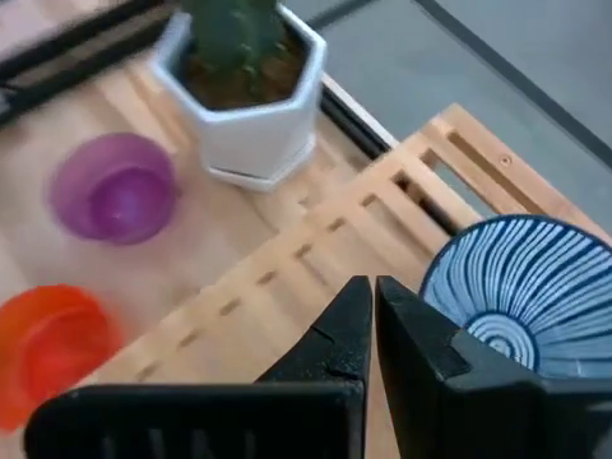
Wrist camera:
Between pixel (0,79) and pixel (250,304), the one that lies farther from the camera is pixel (0,79).
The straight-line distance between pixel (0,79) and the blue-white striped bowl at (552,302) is 0.611 m.
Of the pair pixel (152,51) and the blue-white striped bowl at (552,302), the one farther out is pixel (152,51).
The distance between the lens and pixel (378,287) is 0.100 m.
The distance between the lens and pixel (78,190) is 0.449 m.
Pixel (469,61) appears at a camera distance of 1.592 m.
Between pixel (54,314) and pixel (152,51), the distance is 0.341 m.
